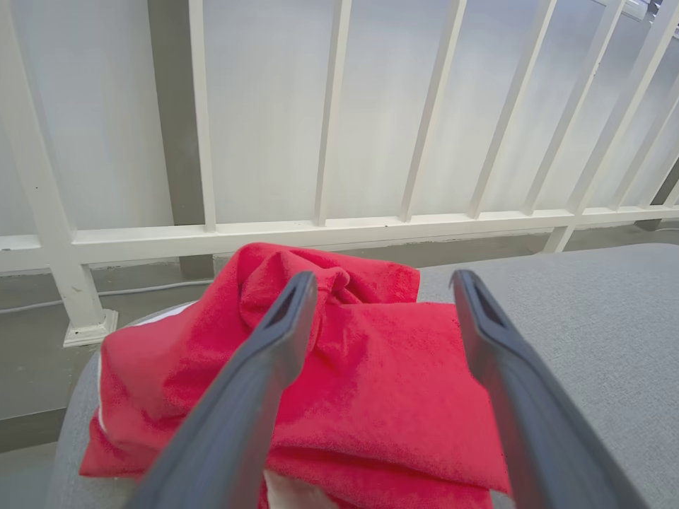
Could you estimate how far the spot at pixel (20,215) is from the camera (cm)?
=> Estimated at 50.5 centimetres.
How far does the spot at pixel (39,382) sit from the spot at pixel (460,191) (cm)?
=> That's roughly 81.7 centimetres.
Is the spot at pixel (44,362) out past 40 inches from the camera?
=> no
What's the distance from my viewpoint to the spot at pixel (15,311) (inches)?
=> 22.5 inches from the camera.
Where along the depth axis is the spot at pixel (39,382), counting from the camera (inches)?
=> It's roughly 19.2 inches from the lens.
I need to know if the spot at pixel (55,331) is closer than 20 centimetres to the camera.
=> no
